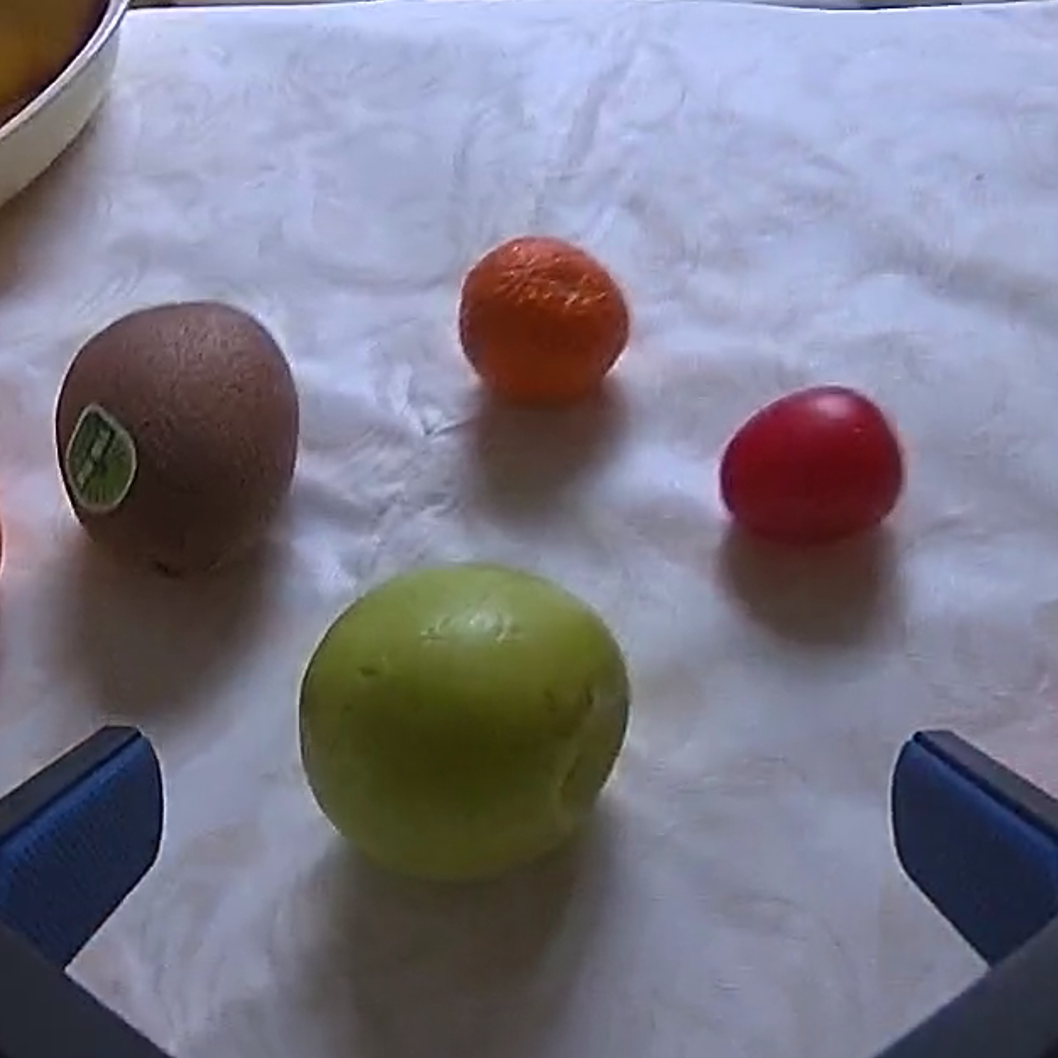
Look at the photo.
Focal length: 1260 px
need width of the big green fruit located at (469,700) Looks like 2.0 inches.
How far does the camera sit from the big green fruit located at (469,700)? It's about 7.0 inches away.
